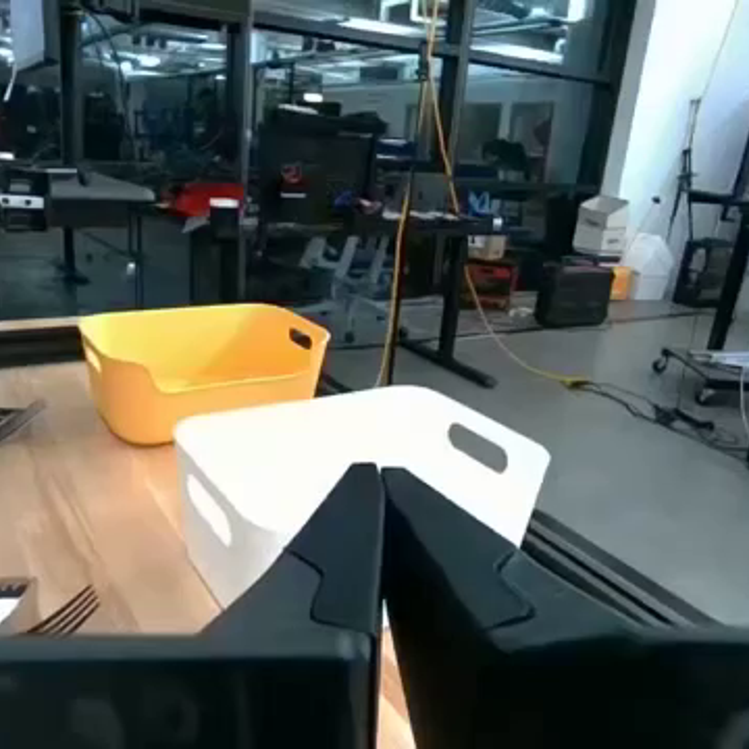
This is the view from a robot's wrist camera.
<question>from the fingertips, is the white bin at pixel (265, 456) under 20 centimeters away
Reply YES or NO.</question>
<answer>NO.</answer>
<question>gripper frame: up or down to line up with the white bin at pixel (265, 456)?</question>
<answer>Down.</answer>
